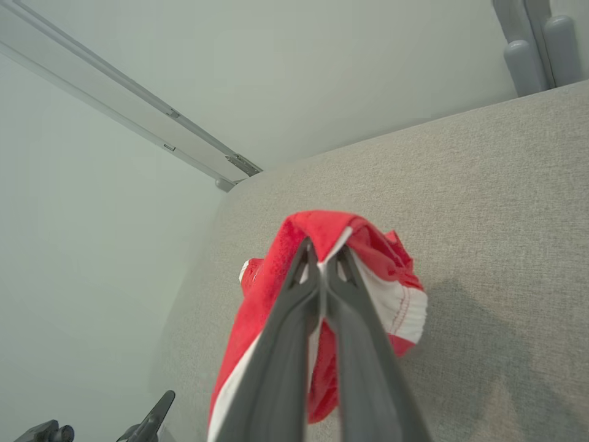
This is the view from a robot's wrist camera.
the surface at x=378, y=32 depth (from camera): 20.9 inches
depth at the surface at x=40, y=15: 30.4 inches
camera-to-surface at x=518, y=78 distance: 18.9 inches
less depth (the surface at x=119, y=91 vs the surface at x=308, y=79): the surface at x=308, y=79
